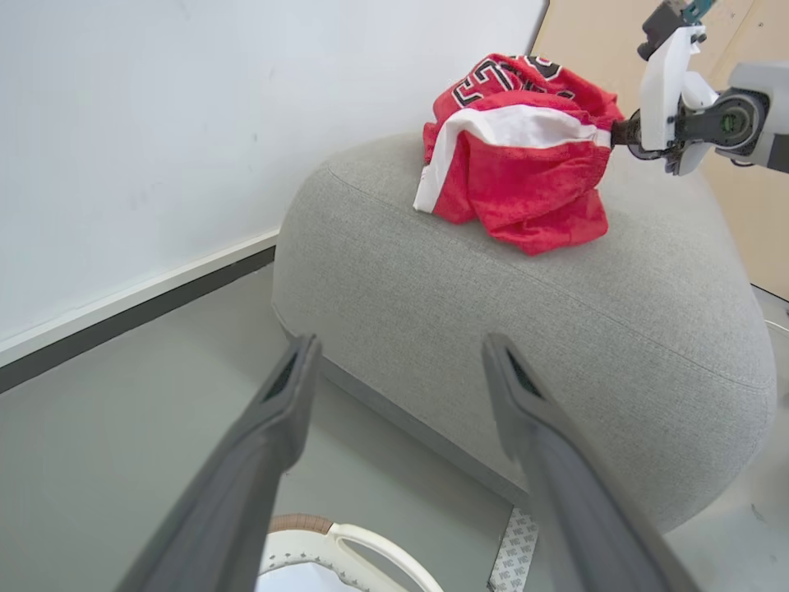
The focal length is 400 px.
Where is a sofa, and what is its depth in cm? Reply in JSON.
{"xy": [523, 304], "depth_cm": 37.6}
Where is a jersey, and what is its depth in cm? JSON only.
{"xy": [523, 169], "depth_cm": 35.4}
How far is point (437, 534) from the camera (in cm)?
49.0
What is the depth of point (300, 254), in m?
0.47
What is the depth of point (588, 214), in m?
0.39
